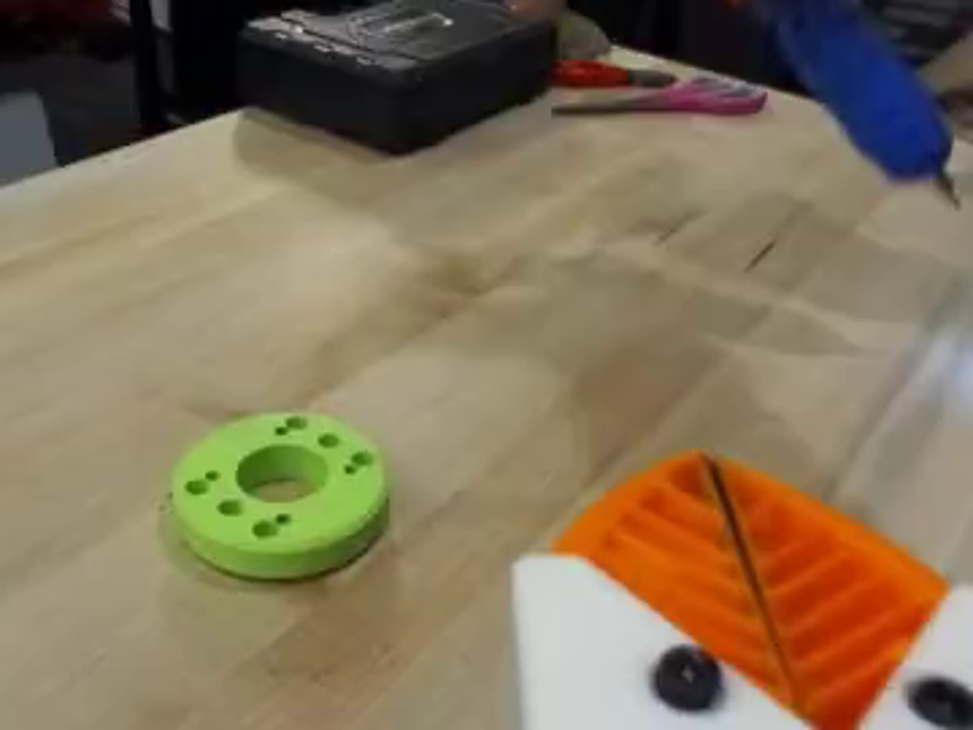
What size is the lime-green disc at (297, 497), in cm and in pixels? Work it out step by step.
Actual span ≈ 8.6 cm
Edge pixels: (171, 497), (387, 497)
Span in the image = 387 - 171 = 216 px
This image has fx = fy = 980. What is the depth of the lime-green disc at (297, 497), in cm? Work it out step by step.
Depth = focal length * actual span / span in the image = 980 * 8.6 / 216 = 39.0 cm
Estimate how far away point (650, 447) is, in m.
0.477
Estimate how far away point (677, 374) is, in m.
0.529
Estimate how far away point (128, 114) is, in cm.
299.6
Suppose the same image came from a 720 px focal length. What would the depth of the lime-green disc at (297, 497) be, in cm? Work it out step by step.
Depth = focal length * actual span / span in the image = 720 * 8.6 / 216 = 28.7 cm
